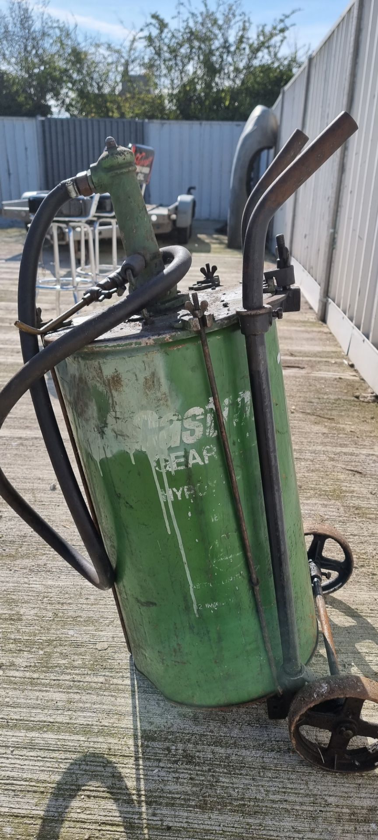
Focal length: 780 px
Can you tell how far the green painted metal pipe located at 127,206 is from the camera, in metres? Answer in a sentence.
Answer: The distance from the camera to the green painted metal pipe located at 127,206 is 1.273 metres.
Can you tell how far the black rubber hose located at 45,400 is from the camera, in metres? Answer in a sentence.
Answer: The distance from the camera to the black rubber hose located at 45,400 is 1.263 metres.
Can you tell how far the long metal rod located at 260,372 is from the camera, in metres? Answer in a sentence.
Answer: The distance from the camera to the long metal rod located at 260,372 is 1.225 metres.
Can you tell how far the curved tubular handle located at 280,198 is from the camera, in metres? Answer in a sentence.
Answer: The distance from the camera to the curved tubular handle located at 280,198 is 1.174 metres.
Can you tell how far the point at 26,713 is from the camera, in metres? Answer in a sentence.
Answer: The distance from the camera to the point at 26,713 is 1.519 metres.
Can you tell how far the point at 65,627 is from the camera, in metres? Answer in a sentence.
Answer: The distance from the camera to the point at 65,627 is 1.749 metres.
